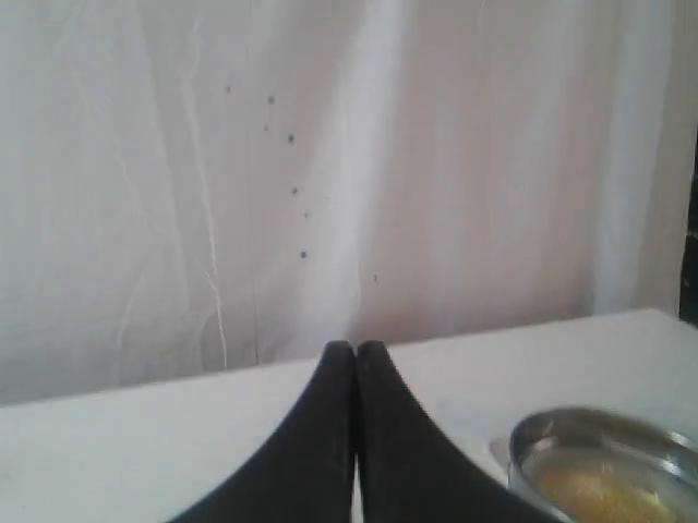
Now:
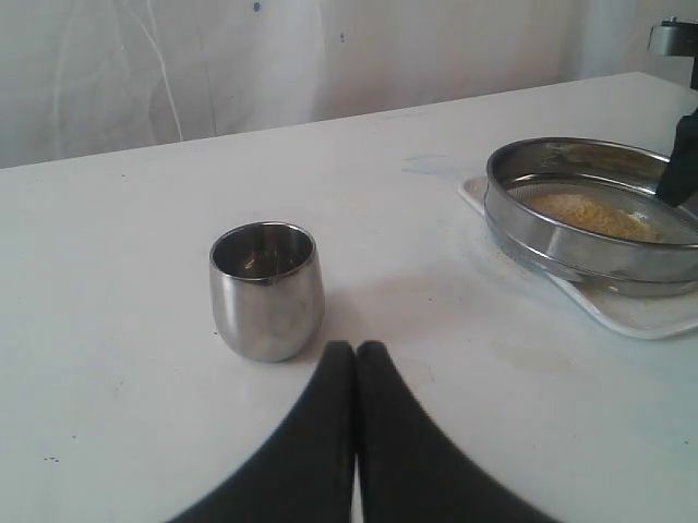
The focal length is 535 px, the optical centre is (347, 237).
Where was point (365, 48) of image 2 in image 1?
[396, 286]
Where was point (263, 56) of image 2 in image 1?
[305, 292]
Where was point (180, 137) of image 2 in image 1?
[224, 361]
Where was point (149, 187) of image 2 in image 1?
[194, 429]
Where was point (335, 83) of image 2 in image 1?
[368, 314]
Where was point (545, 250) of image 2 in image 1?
out of view
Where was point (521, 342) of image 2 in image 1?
out of view
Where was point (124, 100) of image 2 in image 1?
[180, 330]
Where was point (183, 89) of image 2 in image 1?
[233, 320]
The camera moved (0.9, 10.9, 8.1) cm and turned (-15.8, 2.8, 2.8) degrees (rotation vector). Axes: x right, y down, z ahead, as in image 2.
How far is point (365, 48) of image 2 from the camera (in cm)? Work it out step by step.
Match in image 1: (396, 286)
Lens distortion: small
With the camera's turn undone = (396, 286) rotated by (15.8, -2.8, -2.8) degrees = (369, 135)
Shift in y = 135 - 48 = 87 px
Pixels from centre = 135 - 237 = -102 px
Depth = (focal length * move down - pixels from centre * move ahead) / shift = (535 * 10.9 - (-102) * 8.1) / 87 = (5831.5 - (-826.2)) / 87 = 6657.7 / 87 = 76.5 cm
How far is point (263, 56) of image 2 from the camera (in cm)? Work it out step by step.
Match in image 1: (305, 292)
Lens distortion: small
With the camera's turn undone = (305, 292) rotated by (15.8, -2.8, -2.8) degrees = (277, 146)
Shift in y = 146 - 56 = 90 px
Pixels from centre = 146 - 237 = -91 px
Depth = (focal length * move down - pixels from centre * move ahead) / shift = (535 * 10.9 - (-91) * 8.1) / 90 = (5831.5 - (-737.1)) / 90 = 6568.6 / 90 = 73.0 cm
